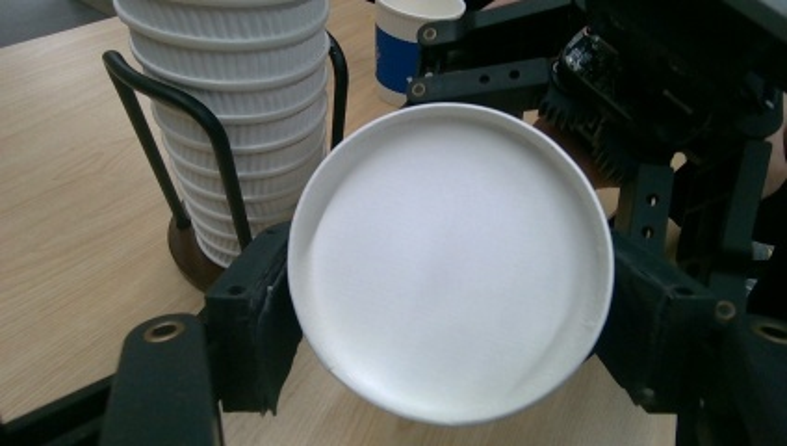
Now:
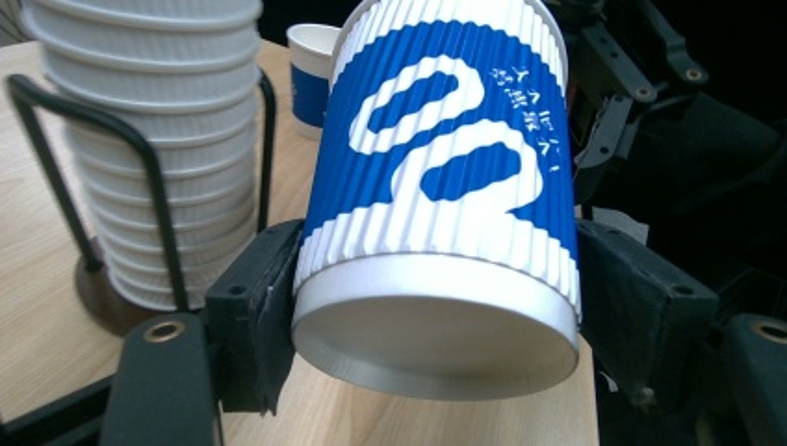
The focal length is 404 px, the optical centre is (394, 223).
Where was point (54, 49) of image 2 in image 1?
[135, 29]
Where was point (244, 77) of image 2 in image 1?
[310, 50]
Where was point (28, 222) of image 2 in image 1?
[137, 178]
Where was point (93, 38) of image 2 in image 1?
[166, 17]
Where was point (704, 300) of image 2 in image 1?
on the gripper
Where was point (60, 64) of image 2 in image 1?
[141, 43]
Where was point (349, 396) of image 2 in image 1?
hidden
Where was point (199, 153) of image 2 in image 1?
[266, 129]
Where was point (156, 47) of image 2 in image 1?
[222, 25]
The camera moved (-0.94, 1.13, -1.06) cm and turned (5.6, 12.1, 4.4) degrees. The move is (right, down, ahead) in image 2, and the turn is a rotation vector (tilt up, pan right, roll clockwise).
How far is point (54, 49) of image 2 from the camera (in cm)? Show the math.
Match in image 1: (135, 29)
Lens distortion: small
With the camera's turn undone = (135, 29) rotated by (-5.6, -12.1, -4.4) degrees = (-7, 72)
Disparity in x = -7 - 54 = -61 px
Pixels from centre = -7 - 394 = -401 px
Depth = (focal length · move right - pixels from centre · move ahead) / disparity = (404 · (-0.94) - (-401) · (-1.06)) / (-61) = (-379.76 - 425.06) / (-61) = -804.82 / (-61) = 13.2 cm
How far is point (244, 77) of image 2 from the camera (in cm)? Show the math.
Match in image 1: (310, 50)
Lens distortion: small
With the camera's turn undone = (310, 50) rotated by (-5.6, -12.1, -4.4) degrees = (208, 95)
Disparity in x = 208 - 244 = -36 px
Pixels from centre = 208 - 394 = -186 px
Depth = (focal length · move right - pixels from centre · move ahead) / disparity = (404 · (-0.94) - (-186) · (-1.06)) / (-36) = (-379.76 - 197.16) / (-36) = -576.92 / (-36) = 16.0 cm
